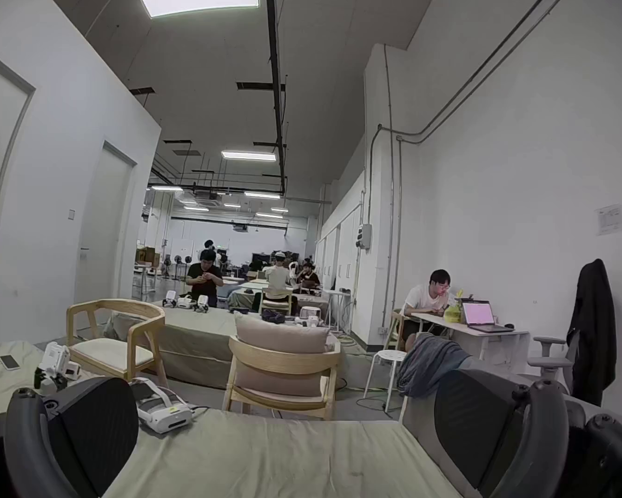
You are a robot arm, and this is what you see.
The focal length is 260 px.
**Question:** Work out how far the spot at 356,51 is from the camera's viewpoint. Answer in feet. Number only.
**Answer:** 13.9

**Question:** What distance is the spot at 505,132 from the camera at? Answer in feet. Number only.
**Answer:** 6.2

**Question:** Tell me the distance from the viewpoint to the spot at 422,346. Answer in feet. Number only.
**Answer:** 2.8

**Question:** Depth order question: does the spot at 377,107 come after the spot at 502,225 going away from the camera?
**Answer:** Yep

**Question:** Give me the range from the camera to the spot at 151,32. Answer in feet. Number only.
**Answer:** 10.8

